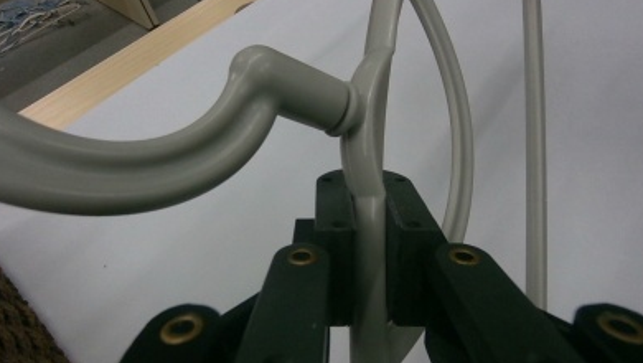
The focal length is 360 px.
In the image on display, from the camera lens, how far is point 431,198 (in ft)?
0.872

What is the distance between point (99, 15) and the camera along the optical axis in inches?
64.62

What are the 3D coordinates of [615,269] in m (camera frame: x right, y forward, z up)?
(0.190, 0.225, -0.057)

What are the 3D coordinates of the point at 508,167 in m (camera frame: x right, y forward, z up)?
(0.147, 0.275, 0.011)

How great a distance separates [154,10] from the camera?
158.1 centimetres

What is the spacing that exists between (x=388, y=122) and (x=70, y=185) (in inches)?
10.89

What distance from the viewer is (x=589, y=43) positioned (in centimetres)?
34.1

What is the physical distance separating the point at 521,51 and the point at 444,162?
0.535 feet

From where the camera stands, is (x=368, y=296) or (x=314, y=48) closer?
(x=368, y=296)

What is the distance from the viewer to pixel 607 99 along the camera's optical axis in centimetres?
30.1

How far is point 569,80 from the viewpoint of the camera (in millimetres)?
318

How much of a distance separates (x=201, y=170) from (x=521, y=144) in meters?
0.289

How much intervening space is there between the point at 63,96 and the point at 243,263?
302 mm

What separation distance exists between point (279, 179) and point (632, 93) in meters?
0.316

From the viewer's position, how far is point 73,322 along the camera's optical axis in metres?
0.240

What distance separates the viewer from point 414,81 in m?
0.335

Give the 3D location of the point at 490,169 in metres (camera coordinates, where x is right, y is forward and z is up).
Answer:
(0.132, 0.275, 0.010)

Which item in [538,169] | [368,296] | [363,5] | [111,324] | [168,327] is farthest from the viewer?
[363,5]

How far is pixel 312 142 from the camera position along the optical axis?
1.002ft

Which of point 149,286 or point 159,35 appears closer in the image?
point 149,286

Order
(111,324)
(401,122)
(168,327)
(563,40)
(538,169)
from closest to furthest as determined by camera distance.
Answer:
1. (168,327)
2. (111,324)
3. (538,169)
4. (401,122)
5. (563,40)

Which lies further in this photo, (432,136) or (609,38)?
(609,38)

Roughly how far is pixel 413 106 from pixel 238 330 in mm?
287
